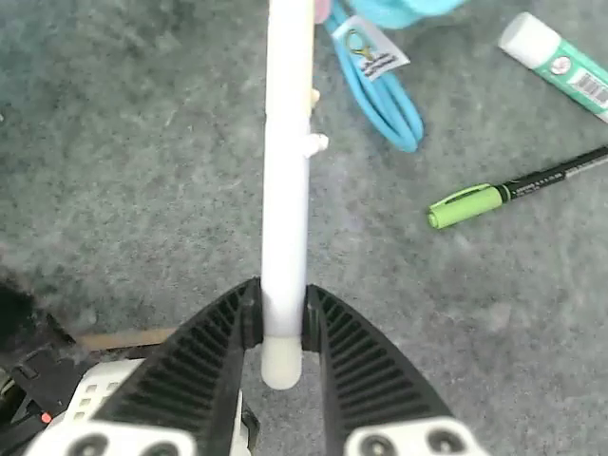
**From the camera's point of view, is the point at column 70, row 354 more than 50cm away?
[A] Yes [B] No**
[B] No

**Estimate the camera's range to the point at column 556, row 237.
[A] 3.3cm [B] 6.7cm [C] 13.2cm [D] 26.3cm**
[D] 26.3cm

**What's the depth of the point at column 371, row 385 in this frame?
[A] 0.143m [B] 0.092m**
[B] 0.092m

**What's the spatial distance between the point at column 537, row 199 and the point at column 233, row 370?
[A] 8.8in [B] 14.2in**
[A] 8.8in

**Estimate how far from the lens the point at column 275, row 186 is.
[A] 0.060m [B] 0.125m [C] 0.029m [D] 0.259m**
[B] 0.125m

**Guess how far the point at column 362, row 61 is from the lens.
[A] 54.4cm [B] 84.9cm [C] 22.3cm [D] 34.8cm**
[C] 22.3cm

